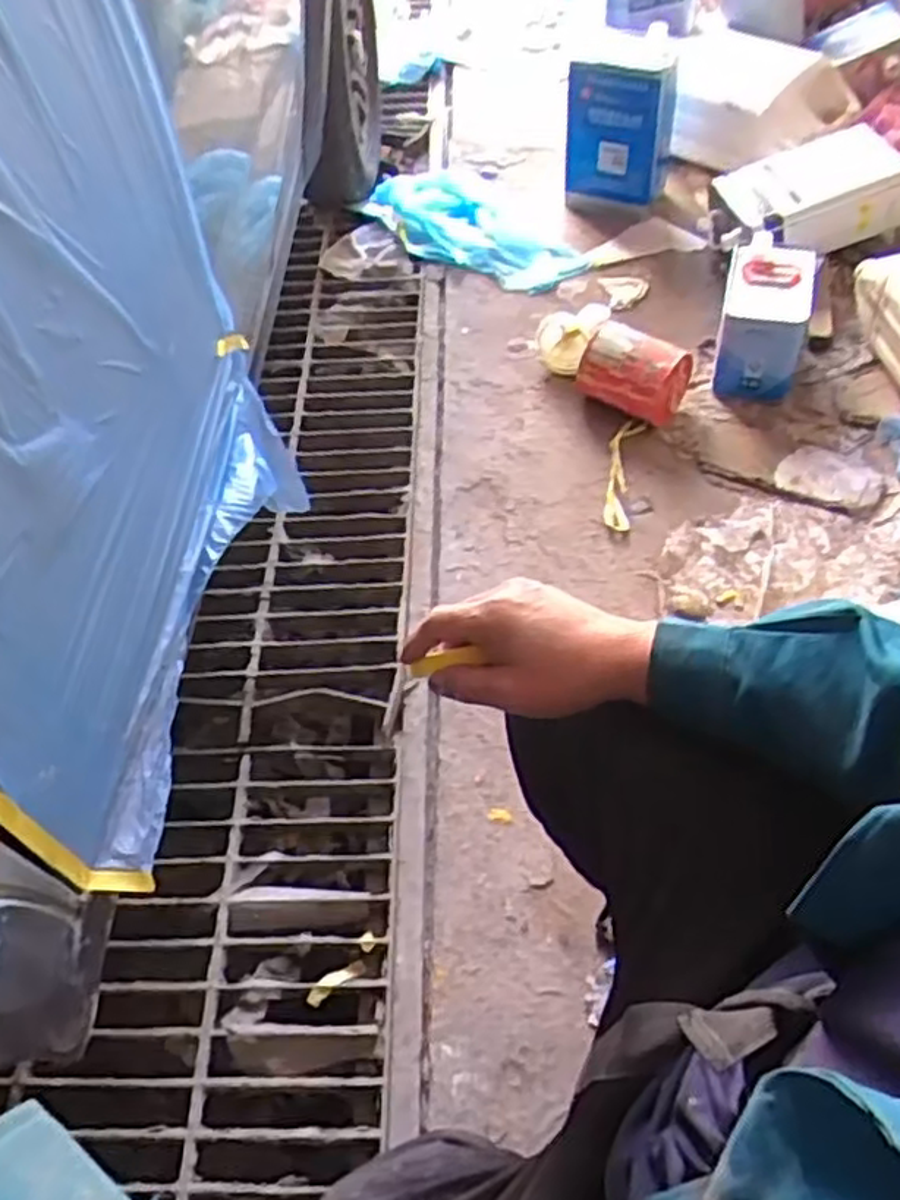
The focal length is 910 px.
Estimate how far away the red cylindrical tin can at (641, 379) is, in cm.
130.0
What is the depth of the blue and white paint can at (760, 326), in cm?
132.9
